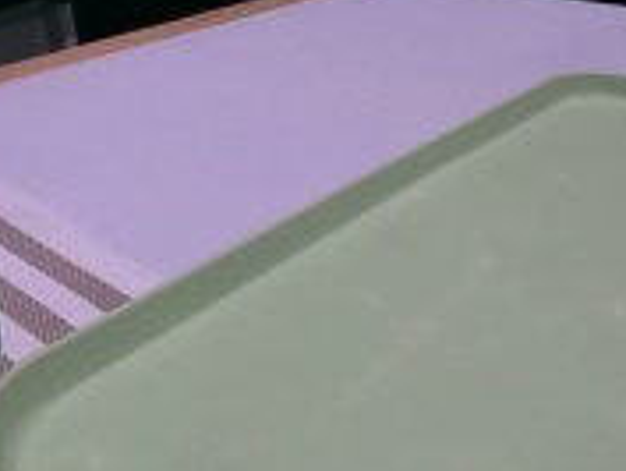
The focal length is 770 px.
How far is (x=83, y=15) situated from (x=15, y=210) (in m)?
1.404

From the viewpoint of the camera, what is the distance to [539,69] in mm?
499

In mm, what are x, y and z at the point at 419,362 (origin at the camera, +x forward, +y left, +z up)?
(226, -31, -37)

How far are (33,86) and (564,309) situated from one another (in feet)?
1.175

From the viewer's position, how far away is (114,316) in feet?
0.750

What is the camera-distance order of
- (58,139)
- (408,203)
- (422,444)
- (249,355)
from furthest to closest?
(58,139) → (408,203) → (249,355) → (422,444)

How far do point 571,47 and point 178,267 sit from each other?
1.248ft

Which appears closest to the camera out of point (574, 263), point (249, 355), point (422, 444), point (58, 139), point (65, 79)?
point (422, 444)

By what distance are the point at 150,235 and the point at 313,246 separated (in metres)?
0.067

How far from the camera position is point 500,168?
1.137 feet

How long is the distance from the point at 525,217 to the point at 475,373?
10.4 centimetres

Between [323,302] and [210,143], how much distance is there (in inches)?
6.35

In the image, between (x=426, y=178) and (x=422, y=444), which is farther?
(x=426, y=178)

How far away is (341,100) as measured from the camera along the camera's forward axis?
1.463 feet

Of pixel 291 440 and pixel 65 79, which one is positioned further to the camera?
pixel 65 79

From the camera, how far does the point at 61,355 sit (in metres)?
0.216

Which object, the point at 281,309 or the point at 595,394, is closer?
the point at 595,394

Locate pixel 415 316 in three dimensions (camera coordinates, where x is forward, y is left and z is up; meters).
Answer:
(0.246, -0.033, -0.026)

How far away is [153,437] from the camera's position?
0.199m

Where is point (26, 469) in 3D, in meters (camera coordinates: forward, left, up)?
(0.189, 0.071, -0.058)

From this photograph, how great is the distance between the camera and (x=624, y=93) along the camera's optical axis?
0.423 metres

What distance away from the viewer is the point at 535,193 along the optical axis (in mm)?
325

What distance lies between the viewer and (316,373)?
0.222 m
